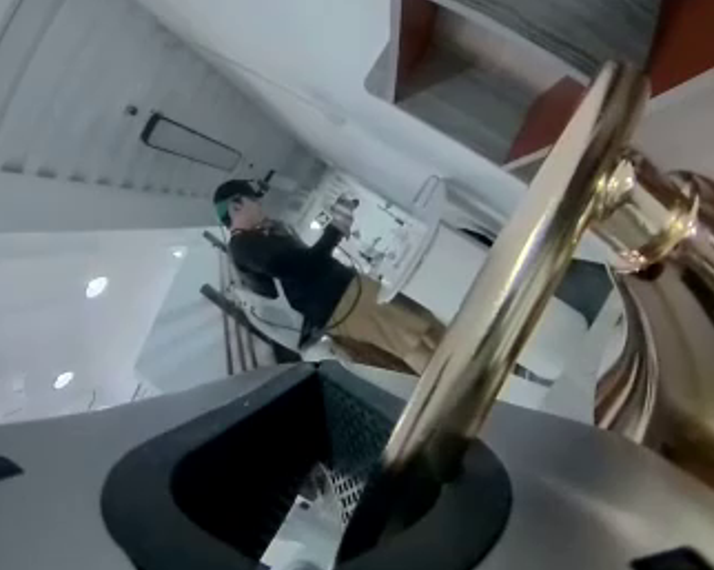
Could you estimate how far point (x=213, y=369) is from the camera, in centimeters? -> about 430.9 centimeters
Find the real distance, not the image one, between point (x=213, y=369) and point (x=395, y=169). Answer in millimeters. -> about 3613 millimeters
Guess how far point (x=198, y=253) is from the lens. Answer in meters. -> about 5.117 meters
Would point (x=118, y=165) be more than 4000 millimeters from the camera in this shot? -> nope
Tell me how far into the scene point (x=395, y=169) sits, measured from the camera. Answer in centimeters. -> about 208.4 centimeters
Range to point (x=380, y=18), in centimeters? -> about 49.1 centimeters
